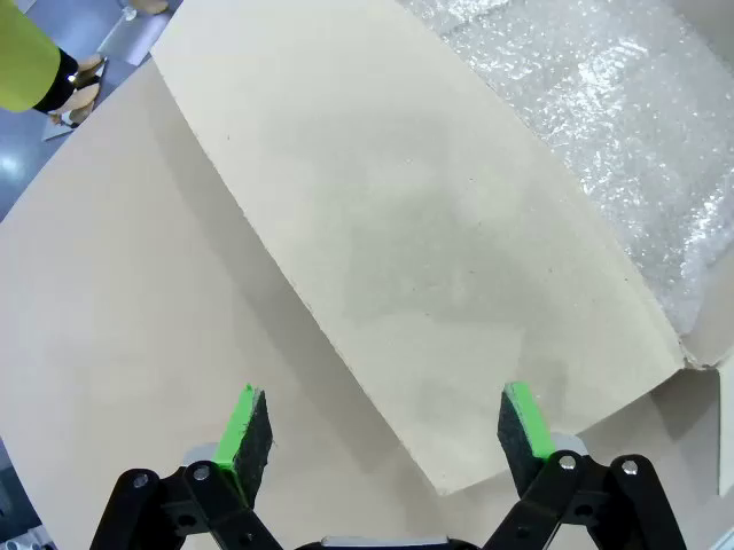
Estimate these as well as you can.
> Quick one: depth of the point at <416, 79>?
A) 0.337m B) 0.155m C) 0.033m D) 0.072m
B)
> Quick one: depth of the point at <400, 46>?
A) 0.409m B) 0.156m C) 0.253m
B)
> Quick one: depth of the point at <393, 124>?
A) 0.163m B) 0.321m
A)
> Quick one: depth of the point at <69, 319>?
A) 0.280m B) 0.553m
A)
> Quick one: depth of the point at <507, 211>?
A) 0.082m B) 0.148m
B)
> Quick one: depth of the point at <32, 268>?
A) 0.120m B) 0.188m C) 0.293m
C)
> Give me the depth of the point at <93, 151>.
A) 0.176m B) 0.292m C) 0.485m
B)
